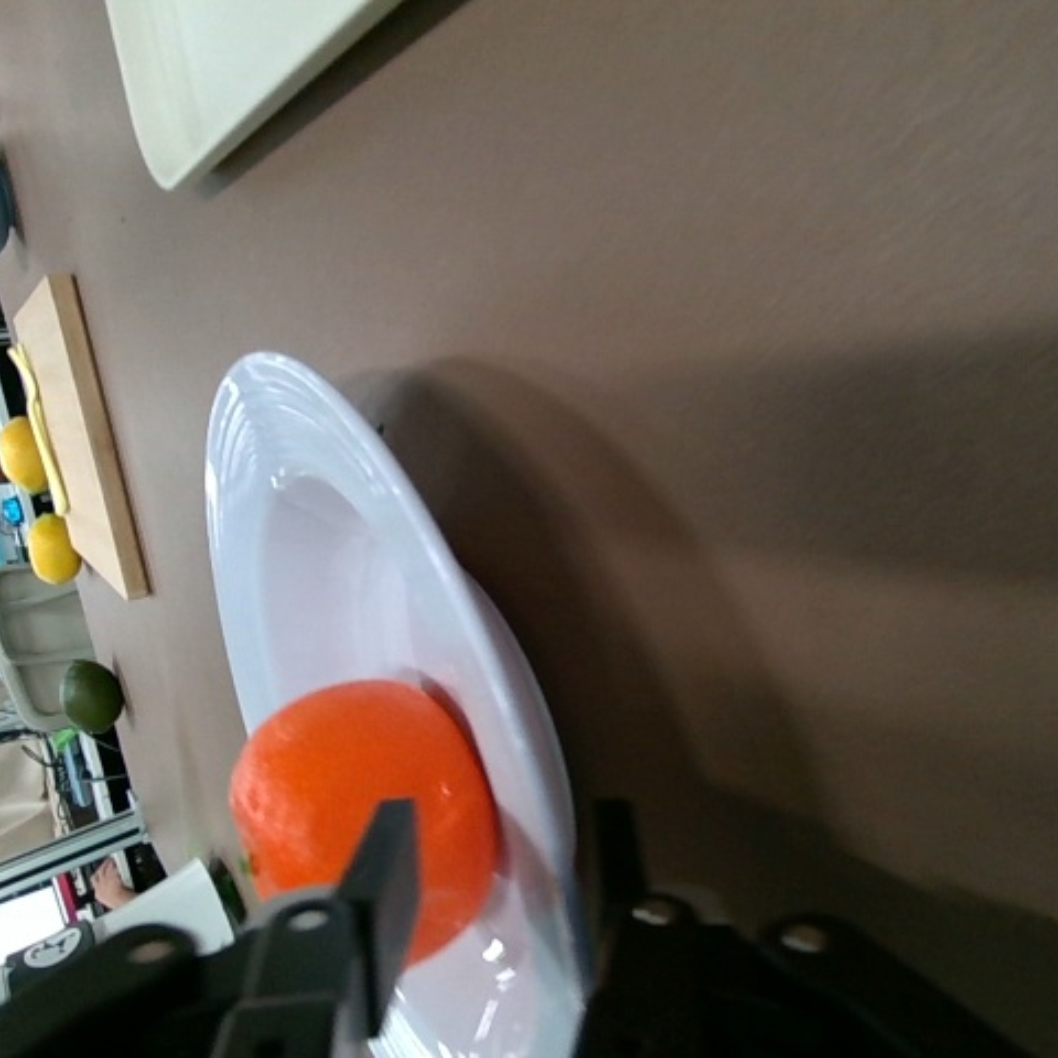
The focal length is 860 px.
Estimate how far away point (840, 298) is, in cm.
11.5
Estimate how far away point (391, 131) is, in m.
0.198
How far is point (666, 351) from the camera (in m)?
0.143
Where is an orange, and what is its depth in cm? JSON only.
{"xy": [360, 743], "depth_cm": 18.7}
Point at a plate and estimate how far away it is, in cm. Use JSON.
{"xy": [340, 583], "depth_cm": 24.5}
